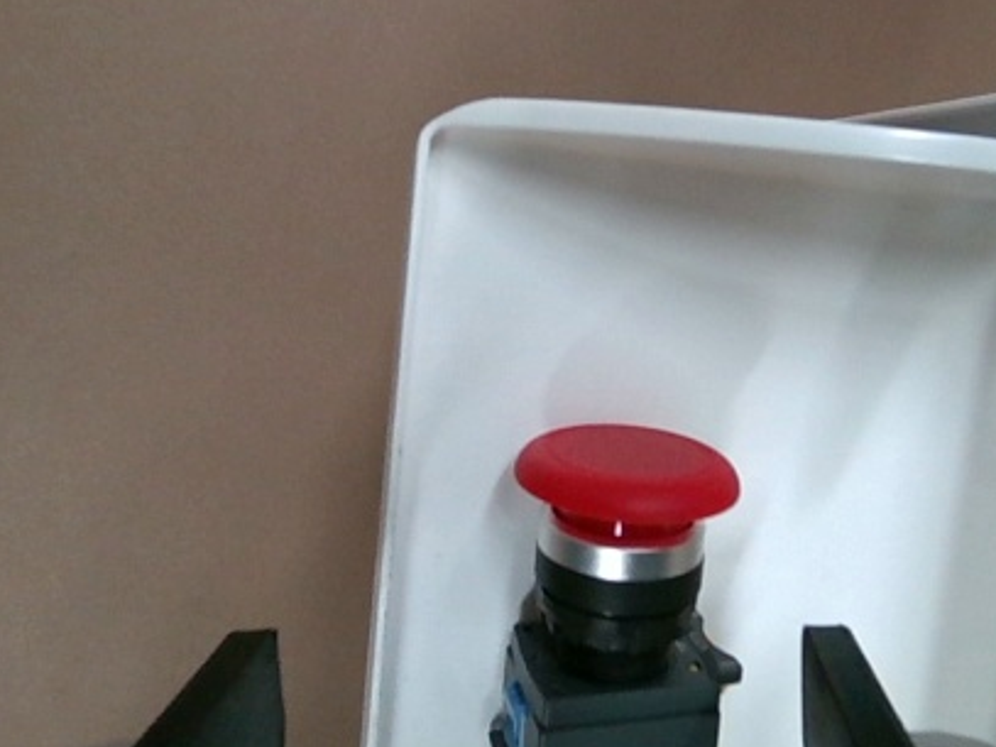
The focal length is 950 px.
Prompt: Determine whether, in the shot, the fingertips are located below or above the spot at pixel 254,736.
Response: Above.

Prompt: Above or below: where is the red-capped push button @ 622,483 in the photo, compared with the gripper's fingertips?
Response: Above.

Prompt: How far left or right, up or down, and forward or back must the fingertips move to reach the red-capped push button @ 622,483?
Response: Right: 1.4 cm, up: 3.2 cm, back: 0.6 cm.

